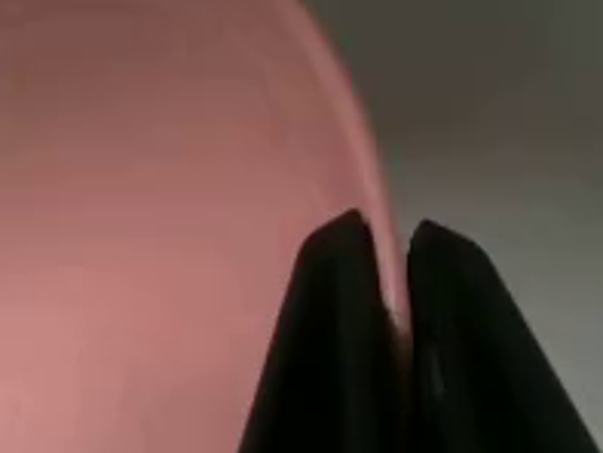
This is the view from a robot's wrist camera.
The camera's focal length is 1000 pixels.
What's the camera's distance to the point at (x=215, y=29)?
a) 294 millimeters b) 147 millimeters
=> b
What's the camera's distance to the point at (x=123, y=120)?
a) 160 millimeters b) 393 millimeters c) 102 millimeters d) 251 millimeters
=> a
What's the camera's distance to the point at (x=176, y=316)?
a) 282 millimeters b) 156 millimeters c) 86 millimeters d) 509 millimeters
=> b
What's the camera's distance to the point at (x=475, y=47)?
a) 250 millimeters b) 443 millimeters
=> a
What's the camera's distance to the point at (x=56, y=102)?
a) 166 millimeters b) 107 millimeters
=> a
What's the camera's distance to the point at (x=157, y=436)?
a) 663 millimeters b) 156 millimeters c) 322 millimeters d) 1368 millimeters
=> b
